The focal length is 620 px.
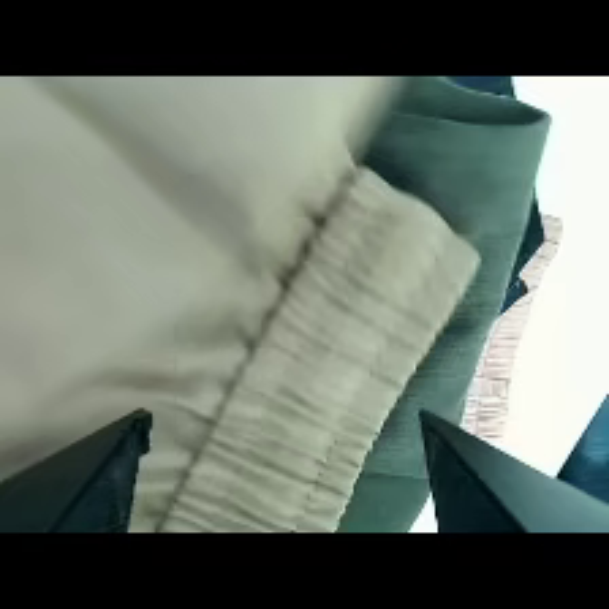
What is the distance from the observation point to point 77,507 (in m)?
0.120

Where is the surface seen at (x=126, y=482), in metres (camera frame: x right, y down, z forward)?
(-0.033, 0.034, 0.148)

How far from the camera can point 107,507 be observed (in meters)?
0.137

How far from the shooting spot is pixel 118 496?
0.143 m

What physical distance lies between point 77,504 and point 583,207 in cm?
48.1

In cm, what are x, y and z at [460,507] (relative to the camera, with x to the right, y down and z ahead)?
(4.3, 3.7, 13.7)

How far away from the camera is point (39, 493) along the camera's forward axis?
114 mm

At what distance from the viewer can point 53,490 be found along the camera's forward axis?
115 millimetres

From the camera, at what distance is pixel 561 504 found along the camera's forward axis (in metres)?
0.112

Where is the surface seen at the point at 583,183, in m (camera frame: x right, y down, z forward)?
(0.244, -0.119, 0.480)

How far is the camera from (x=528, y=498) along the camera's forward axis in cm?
11.4

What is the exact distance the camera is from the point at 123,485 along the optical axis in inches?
5.77

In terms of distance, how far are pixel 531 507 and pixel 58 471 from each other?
0.089 meters

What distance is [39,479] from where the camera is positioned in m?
0.120
